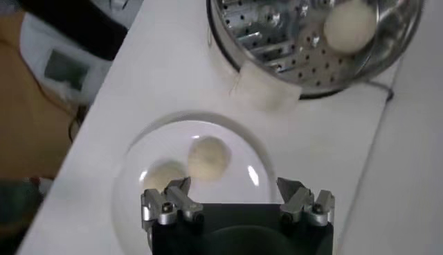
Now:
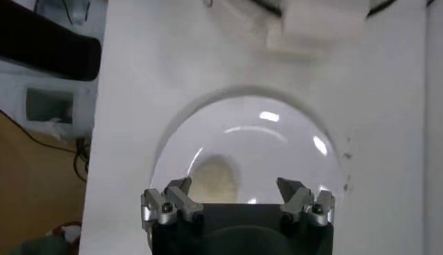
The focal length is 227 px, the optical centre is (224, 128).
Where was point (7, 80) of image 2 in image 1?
[38, 38]
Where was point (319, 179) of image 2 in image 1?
hidden
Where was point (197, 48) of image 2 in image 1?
[191, 73]
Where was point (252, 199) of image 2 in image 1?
hidden
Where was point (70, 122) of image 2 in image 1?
[79, 88]
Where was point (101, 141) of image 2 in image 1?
[92, 120]
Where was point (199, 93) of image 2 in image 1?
[180, 108]
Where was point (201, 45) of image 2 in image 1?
[195, 71]
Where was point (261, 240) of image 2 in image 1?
on the gripper
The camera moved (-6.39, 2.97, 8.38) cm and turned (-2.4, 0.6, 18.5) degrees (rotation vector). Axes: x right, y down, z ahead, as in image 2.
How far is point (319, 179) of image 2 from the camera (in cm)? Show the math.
In image 1: hidden, so can't triangulate
Depth ≈ 38.3 cm
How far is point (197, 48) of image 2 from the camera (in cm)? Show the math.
In image 1: (191, 73)
Lens distortion: small
Without the rotation = (191, 73) rotated by (2.4, -0.6, -18.5) degrees = (171, 77)
Disparity in y = 77 - 48 = 29 px
Pixels from centre = 77 - 128 = -51 px
Depth = (focal length × move down - pixels from centre × move ahead) / disparity = (227 × 2.97 - (-51) × 8.38) / 29 = (674.19 - (-427.38)) / 29 = 1101.57 / 29 = 38.0 cm
